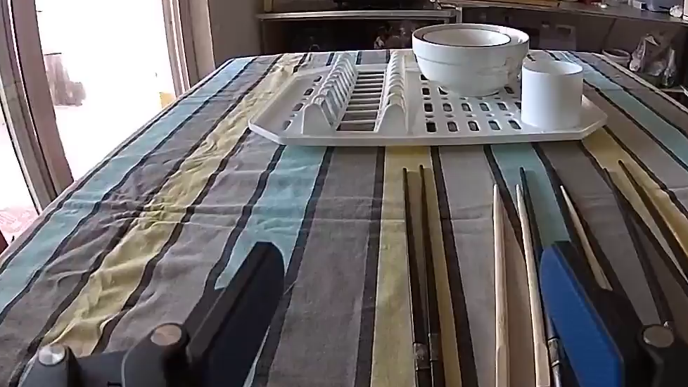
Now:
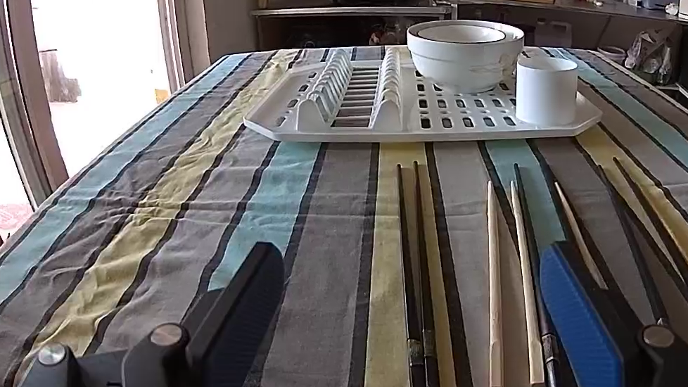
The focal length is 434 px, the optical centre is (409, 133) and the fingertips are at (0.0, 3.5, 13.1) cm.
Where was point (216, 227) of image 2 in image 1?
[221, 231]
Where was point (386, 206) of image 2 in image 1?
[392, 210]
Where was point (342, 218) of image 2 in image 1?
[348, 222]
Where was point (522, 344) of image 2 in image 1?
[528, 348]
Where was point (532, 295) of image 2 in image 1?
[538, 298]
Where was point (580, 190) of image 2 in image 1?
[586, 193]
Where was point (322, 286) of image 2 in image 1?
[327, 289]
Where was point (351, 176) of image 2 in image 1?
[356, 179]
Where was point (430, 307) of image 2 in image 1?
[436, 310]
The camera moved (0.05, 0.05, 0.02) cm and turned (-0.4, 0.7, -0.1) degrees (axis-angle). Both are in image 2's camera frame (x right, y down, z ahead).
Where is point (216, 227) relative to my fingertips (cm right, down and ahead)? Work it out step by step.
Same point in image 1: (221, 231)
Lens distortion: too large to triangulate
Estimated depth ~ 29.3 cm
Right of the camera ~ -14.2 cm
Down from the camera ~ 7.0 cm
From the fingertips = (right, down, depth) - fingertips = (-14.2, 7.0, 29.3) - (0.0, 3.5, 13.1) = (-14.2, 3.5, 16.2) cm
Between the fingers? no
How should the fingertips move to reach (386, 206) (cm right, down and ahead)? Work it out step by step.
Same point in image 1: (392, 210)
Lens distortion: small
Without the rotation = (392, 210) rotated by (0.4, -0.7, 0.1) degrees = (387, 207)
Parallax in x = 387 - 386 = 1 px, too small to triangulate
Estimated depth ~ 32.4 cm
Right of the camera = (x - centre x) * depth / focal length = (386 - 409) * 32.4 / 434 = -1.7 cm
Down from the camera = (y - centre y) * depth / focal length = (206 - 133) * 32.4 / 434 = 5.4 cm
From the fingertips = (right, down, depth) - fingertips = (-1.7, 5.4, 32.4) - (0.0, 3.5, 13.1) = (-1.7, 1.9, 19.3) cm
Between the fingers? no
